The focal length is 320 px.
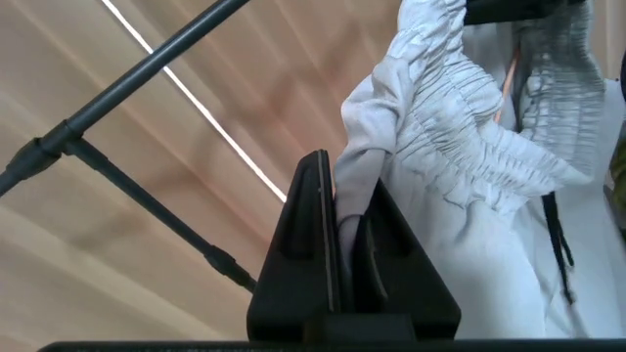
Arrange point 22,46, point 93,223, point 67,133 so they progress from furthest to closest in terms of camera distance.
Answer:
point 93,223
point 22,46
point 67,133

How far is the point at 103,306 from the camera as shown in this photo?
0.751 m

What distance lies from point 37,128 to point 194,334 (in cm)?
66.0

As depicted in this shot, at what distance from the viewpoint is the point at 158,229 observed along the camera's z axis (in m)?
0.739

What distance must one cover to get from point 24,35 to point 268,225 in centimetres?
61.2

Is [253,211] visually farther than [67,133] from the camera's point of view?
Yes

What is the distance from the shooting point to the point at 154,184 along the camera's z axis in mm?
687

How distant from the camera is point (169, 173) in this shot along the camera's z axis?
0.703m

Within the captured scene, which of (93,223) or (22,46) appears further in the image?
(93,223)

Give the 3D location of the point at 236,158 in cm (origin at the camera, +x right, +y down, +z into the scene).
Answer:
(-16.8, -4.3, 72.1)

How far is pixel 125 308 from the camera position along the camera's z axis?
0.776m

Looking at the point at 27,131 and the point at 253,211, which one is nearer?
the point at 27,131

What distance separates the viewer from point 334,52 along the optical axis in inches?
28.39

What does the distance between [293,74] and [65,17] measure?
41.2 cm

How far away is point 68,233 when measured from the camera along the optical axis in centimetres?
65.5

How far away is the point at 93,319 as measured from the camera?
75.3cm

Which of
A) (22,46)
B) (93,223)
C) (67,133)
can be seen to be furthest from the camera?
(93,223)

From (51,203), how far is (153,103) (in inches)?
11.22

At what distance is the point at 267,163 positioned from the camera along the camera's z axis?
2.443ft

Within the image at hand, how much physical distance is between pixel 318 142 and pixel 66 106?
1.690ft

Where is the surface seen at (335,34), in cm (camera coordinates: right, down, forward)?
(5.7, -32.0, 70.5)

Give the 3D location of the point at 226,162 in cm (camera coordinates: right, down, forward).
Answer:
(-19.1, -3.4, 72.2)

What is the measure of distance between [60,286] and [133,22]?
23.14 inches
